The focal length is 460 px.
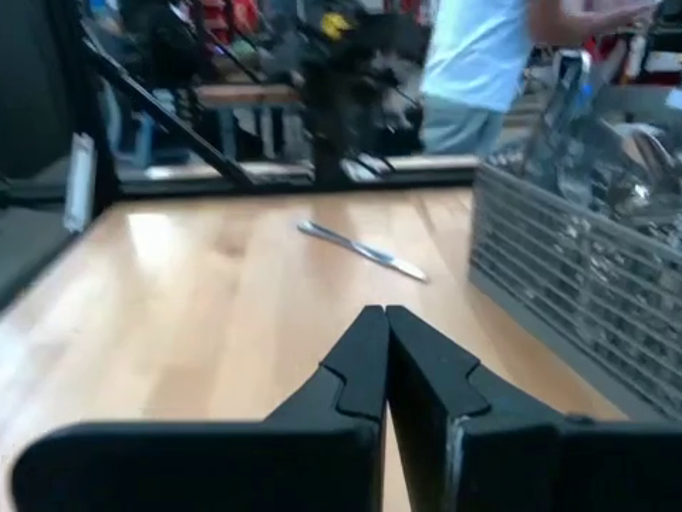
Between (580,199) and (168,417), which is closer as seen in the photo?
(168,417)

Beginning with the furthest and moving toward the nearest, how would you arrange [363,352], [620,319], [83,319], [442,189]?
1. [442,189]
2. [83,319]
3. [620,319]
4. [363,352]

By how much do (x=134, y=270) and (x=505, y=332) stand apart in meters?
0.409

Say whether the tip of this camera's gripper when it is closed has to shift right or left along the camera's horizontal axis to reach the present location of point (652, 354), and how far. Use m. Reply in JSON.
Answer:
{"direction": "right", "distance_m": 0.198}

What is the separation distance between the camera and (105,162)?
721 mm

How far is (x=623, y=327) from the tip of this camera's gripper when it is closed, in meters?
0.292

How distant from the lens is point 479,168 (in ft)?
1.517

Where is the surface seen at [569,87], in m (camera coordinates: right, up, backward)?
(0.201, 0.148, -0.406)

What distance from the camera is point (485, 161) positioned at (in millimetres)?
460

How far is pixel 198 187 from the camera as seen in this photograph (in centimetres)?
76.7

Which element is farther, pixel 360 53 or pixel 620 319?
pixel 360 53

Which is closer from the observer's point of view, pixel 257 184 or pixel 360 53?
pixel 360 53

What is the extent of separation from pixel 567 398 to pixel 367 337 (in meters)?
0.321

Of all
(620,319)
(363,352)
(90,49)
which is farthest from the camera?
(90,49)

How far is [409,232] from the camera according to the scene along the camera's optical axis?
62.4cm

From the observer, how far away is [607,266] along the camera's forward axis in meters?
0.333

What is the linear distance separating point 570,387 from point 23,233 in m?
0.678

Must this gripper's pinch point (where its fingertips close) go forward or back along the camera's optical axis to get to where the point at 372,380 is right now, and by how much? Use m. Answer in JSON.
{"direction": "back", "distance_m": 0.039}

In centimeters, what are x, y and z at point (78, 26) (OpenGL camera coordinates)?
(-36.5, 31.9, -64.0)

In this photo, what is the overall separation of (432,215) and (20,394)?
52.4 cm

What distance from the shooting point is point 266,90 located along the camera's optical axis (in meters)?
2.131

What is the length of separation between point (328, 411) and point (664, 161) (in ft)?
1.202

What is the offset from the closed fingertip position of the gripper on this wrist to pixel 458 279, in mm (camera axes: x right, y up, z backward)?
(117, -7, -398)

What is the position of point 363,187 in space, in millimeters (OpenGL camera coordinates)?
(37, 115, -775)

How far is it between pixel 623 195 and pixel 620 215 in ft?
0.052

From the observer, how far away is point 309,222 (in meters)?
0.659

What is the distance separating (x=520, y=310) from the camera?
431mm
